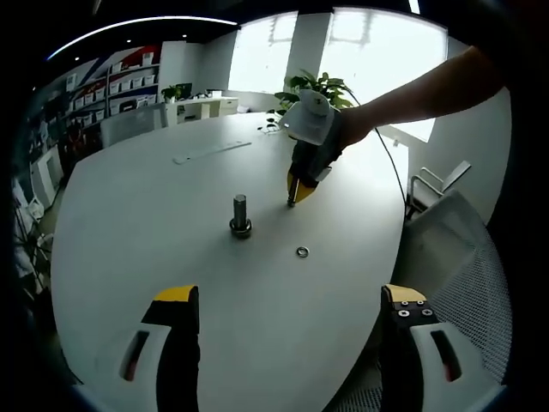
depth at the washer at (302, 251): 27 cm.
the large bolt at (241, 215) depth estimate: 26 cm.
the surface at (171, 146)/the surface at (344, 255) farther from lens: The surface at (171, 146).
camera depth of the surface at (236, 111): 277 cm.
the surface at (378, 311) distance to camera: 20 cm.
